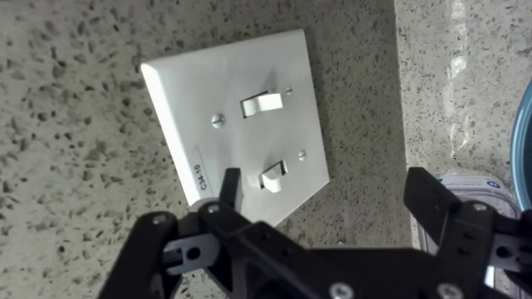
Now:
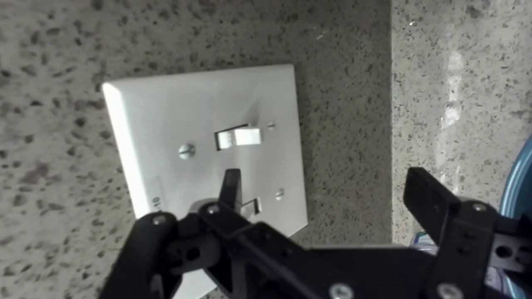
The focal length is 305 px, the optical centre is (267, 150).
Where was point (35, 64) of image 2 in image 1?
[84, 53]
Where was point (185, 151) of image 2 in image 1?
[217, 121]
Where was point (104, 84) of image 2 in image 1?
[141, 65]
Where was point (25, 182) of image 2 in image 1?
[89, 159]
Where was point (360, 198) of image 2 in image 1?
[375, 153]
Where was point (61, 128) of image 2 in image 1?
[112, 109]
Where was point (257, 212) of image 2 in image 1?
[283, 173]
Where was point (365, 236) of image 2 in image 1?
[383, 190]
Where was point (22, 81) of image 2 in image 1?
[76, 69]
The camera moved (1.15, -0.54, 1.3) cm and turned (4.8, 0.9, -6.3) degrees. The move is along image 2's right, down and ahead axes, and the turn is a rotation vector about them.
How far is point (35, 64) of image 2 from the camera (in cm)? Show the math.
Same point in image 1: (84, 53)
Lens distortion: small
Corrected for the turn = (84, 53) rotated by (-4.8, -0.9, 6.3) degrees = (92, 60)
Disparity in x = 92 - 35 = 57 px
Pixels from centre = 92 - 267 = -175 px
Depth = (focal length * move right - pixels from centre * move ahead) / disparity = (305 * 1.15 - (-175) * 1.3) / 57 = (350.75 - (-227.5)) / 57 = 578.25 / 57 = 10.1 cm
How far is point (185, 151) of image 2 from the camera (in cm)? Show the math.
Same point in image 1: (217, 121)
Lens distortion: small
Corrected for the turn = (217, 121) rotated by (-4.8, -0.9, 6.3) degrees = (214, 141)
Disparity in x = 214 - 185 = 29 px
Pixels from centre = 214 - 267 = -53 px
Depth = (focal length * move right - pixels from centre * move ahead) / disparity = (305 * 1.15 - (-53) * 1.3) / 29 = (350.75 - (-68.9)) / 29 = 419.65 / 29 = 14.5 cm
